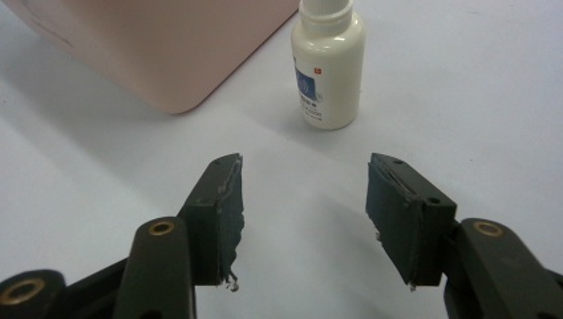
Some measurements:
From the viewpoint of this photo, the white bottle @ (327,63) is 11.5 centimeters away.
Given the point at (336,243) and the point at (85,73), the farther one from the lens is the point at (85,73).
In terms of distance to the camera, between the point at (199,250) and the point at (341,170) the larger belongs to the point at (341,170).
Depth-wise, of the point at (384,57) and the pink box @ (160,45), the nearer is the pink box @ (160,45).
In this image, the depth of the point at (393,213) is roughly 8.1 centimeters.
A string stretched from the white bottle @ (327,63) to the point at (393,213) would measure 6.5 centimeters.
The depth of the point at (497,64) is 15.8 centimeters.
